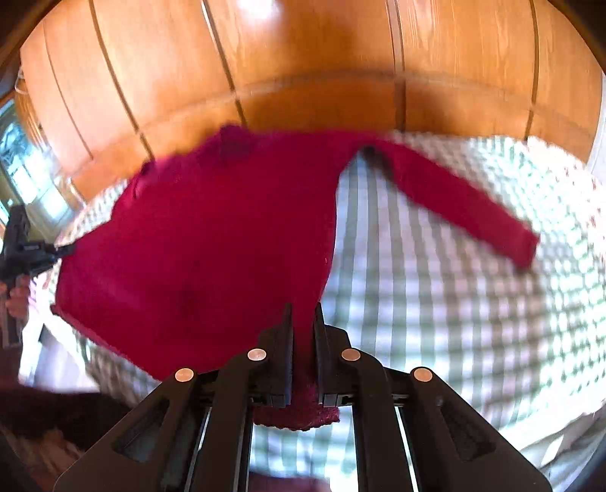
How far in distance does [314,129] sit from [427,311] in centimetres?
48.2

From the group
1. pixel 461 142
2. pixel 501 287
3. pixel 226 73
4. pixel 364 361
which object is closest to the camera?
pixel 364 361

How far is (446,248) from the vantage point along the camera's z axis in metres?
0.239

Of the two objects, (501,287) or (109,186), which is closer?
(501,287)

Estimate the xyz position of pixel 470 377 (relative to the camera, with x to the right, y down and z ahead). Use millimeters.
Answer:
(152, 112, 145)

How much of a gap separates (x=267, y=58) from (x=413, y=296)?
534 mm

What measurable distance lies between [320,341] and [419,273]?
182 millimetres

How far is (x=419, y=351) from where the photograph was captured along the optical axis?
0.175m

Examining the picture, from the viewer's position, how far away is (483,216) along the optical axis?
0.776 ft

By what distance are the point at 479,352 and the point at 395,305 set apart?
10.2cm

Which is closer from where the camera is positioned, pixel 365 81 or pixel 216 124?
pixel 365 81

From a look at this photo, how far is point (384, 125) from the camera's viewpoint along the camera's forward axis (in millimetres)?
462

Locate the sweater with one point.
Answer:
[213,245]

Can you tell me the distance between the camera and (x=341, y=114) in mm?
468

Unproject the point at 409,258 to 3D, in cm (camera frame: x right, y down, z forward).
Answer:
(12.0, 0.7, 24.0)

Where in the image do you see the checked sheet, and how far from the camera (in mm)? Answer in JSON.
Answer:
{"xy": [474, 303], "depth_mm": 186}

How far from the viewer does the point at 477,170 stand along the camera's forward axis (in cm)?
31.1

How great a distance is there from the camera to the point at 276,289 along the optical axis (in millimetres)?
174

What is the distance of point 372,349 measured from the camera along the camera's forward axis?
18.6cm
